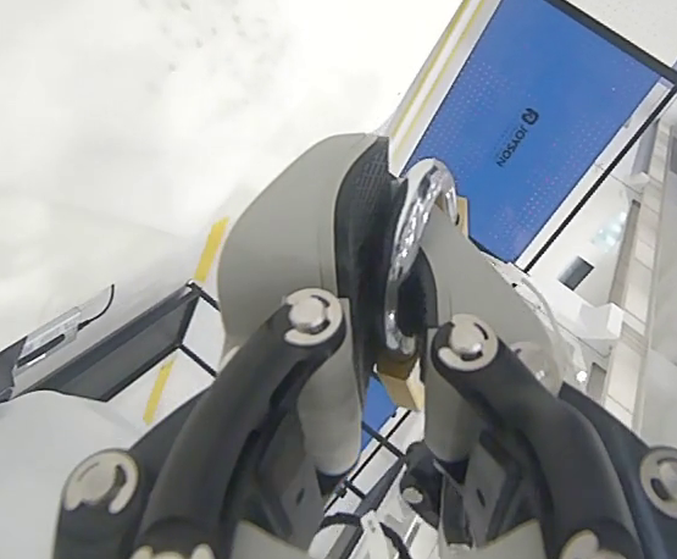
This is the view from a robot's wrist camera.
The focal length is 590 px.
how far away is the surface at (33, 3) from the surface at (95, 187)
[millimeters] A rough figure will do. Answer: 125
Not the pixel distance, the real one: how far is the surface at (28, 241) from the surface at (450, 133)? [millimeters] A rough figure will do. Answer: 3487
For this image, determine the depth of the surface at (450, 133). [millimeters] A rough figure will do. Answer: 3563
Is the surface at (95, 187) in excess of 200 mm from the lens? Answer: yes
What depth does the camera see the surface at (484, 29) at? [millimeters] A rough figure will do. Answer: 3138
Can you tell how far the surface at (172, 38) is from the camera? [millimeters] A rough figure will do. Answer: 266
